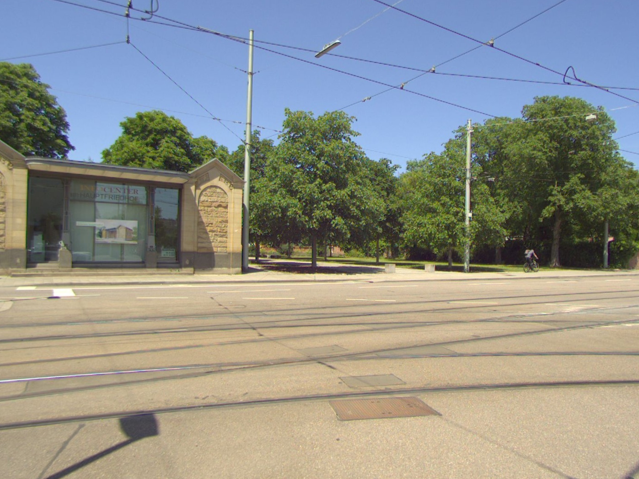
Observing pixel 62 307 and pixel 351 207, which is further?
pixel 351 207

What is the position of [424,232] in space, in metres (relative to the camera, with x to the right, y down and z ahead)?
(7.58, -0.46, 32.56)

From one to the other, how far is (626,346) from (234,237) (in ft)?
58.4

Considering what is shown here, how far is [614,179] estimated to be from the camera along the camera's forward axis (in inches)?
1562

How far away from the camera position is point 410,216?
109ft

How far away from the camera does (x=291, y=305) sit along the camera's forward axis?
36.8ft

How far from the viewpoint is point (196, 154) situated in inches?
1530

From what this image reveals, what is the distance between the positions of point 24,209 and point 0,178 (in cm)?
142

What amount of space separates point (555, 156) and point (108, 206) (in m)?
36.4

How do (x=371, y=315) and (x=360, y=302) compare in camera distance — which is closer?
(x=371, y=315)

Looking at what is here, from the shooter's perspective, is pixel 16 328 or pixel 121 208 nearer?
pixel 16 328

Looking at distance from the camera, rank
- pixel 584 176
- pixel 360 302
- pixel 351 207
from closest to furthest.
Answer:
pixel 360 302 → pixel 351 207 → pixel 584 176

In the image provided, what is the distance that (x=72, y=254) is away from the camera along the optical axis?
19.2 meters

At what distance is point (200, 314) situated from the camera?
9.33 meters

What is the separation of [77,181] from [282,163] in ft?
32.5

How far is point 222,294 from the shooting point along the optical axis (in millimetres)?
12540

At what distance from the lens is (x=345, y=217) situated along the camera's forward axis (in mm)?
24521

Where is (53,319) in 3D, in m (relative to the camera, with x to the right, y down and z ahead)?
(-4.90, 1.41, 8.22)

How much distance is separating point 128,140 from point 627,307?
34.7 metres

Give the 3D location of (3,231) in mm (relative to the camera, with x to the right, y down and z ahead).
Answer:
(-12303, -317, 17375)

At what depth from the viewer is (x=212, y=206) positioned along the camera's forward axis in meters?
21.8

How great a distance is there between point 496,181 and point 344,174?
79.3 feet

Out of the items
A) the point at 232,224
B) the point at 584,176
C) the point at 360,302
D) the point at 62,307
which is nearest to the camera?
the point at 62,307
